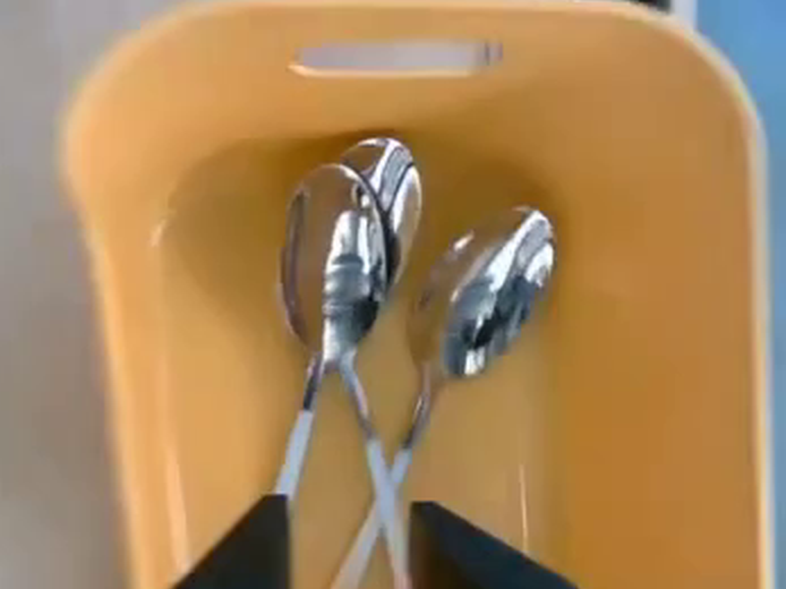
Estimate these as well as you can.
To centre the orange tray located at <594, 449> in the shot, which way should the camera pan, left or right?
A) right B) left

A

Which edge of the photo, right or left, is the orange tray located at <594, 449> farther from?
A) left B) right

A

